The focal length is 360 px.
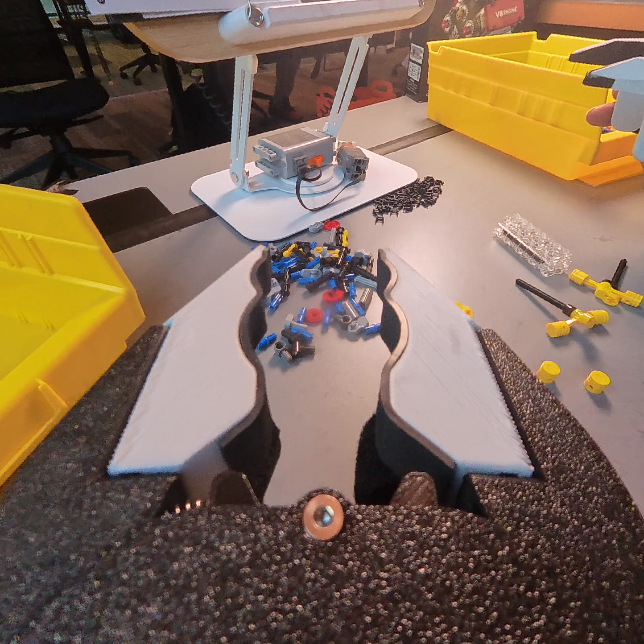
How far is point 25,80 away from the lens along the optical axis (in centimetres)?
160.2

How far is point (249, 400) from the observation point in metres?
0.076

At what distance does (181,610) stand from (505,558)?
0.137 ft

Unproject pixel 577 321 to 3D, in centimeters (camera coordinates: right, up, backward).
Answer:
(16.8, 0.2, -23.3)

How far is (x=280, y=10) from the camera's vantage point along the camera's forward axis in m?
0.217

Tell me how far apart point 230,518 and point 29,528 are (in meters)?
0.031

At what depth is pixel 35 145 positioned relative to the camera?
224.4 cm

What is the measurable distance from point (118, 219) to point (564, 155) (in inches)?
18.76

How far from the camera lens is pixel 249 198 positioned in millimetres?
371

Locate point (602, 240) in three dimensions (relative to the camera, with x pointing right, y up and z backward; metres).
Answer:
(0.252, 0.074, -0.311)

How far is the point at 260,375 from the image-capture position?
0.267 ft

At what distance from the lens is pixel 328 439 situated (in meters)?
0.197

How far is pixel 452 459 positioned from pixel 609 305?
26.9cm

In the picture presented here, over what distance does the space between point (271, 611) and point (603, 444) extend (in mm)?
211

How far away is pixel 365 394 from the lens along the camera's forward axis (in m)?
0.215

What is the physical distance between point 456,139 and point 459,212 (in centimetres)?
20.5

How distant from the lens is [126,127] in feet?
8.247

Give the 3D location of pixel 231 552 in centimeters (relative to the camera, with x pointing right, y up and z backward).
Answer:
(-1.2, -3.0, -5.2)
